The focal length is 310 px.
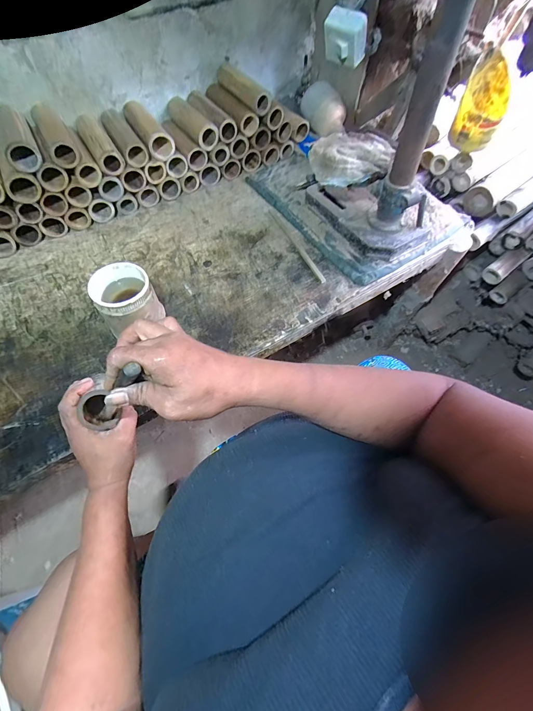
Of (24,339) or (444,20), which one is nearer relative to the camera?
(444,20)

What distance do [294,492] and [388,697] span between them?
0.14 m

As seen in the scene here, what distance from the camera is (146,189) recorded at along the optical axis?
77.0 centimetres

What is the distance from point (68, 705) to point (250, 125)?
1.02 m

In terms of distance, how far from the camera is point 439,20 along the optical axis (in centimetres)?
41.4

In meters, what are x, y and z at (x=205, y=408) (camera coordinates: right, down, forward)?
(-0.055, 0.048, 0.283)

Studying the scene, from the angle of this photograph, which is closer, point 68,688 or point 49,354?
point 68,688

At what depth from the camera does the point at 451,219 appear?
0.72 metres

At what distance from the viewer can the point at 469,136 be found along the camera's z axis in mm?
655

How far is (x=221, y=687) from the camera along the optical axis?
20.5 centimetres

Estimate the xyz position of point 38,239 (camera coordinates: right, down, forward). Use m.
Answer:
(-0.532, -0.270, 0.732)

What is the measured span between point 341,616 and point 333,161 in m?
0.72

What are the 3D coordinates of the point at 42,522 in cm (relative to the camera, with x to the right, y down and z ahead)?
(-68.1, 50.8, 95.4)

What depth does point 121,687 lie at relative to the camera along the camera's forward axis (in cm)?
28.3

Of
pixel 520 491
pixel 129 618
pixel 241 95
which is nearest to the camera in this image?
pixel 520 491

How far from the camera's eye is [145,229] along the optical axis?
0.76 metres

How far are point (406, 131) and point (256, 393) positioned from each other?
1.782ft

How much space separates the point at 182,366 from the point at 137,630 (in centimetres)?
28.2

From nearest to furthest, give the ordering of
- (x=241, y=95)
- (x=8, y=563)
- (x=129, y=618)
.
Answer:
1. (x=129, y=618)
2. (x=241, y=95)
3. (x=8, y=563)

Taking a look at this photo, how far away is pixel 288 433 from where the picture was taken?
400 mm

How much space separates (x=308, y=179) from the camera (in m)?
0.79

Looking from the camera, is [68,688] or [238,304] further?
[238,304]

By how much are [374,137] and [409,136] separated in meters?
0.17
